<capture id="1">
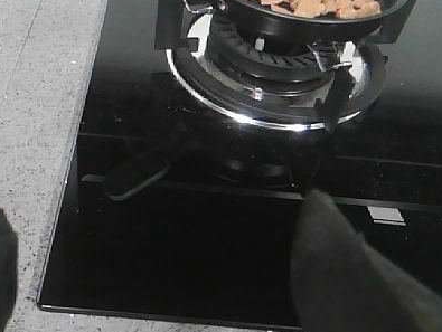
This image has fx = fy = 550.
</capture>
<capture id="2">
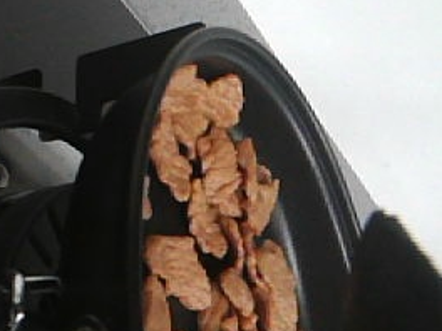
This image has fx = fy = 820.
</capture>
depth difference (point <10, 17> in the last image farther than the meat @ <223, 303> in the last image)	55 millimeters
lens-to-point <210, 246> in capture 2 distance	231 millimeters
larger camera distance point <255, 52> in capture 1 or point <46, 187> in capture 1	point <255, 52> in capture 1
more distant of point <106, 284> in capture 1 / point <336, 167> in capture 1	point <336, 167> in capture 1
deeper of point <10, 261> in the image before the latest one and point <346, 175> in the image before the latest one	point <346, 175> in the image before the latest one
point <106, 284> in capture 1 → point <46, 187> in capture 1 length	83 millimeters
